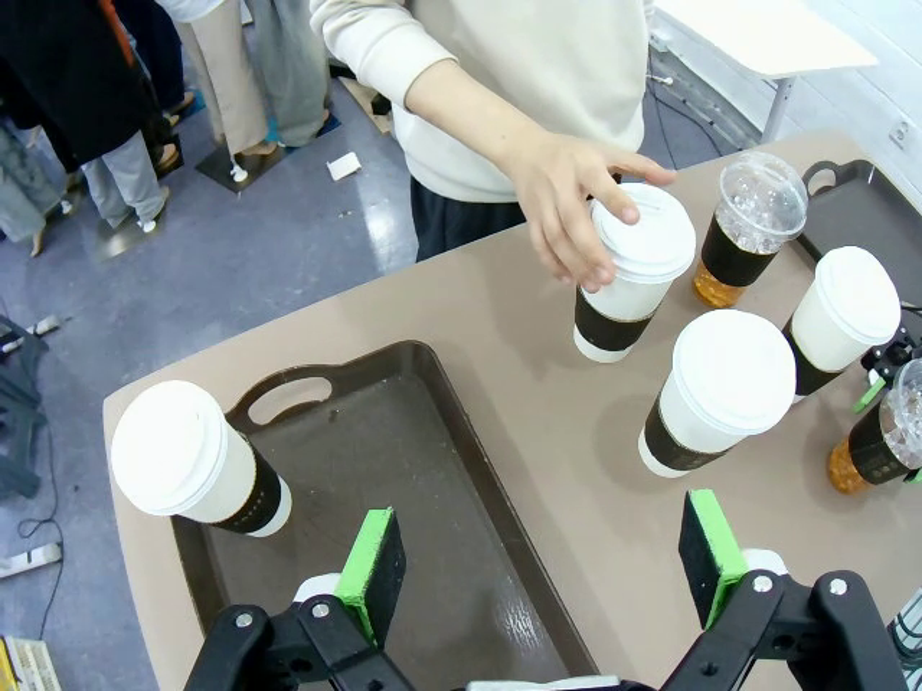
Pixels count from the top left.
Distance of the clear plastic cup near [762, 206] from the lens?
About 39.1 cm.

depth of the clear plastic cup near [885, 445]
About 32.8 cm.

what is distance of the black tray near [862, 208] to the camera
About 58.5 cm.

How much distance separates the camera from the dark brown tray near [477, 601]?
About 39.8 cm.

